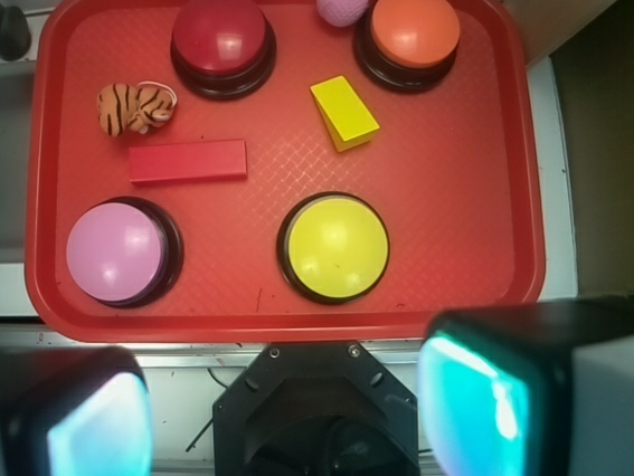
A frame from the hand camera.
Q1. The spot at pixel x=266, y=383 and the spot at pixel x=546, y=210: which is further from the camera?
A1. The spot at pixel x=546, y=210

Q2. The spot at pixel x=290, y=139 and the spot at pixel x=122, y=222: which is further from the camera?
A2. The spot at pixel x=290, y=139

Q3. Camera-to-spot at pixel x=582, y=88 range?
A3. 30.3cm

